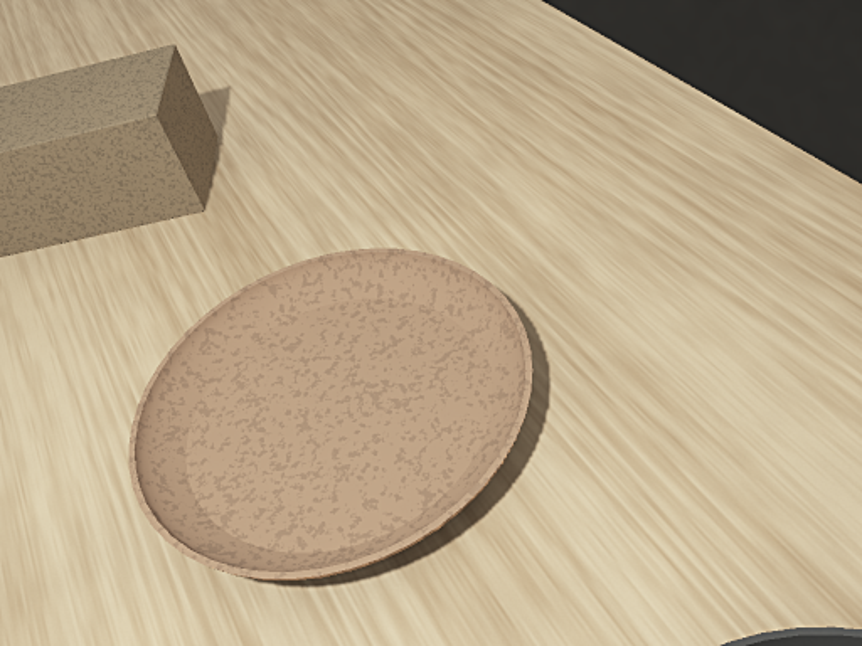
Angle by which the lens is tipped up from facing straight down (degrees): 46 deg
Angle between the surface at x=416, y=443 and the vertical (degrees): 90 deg
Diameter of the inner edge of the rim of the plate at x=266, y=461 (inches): 6 in
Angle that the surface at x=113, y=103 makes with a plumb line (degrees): 90 deg
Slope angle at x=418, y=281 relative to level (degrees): 38 deg
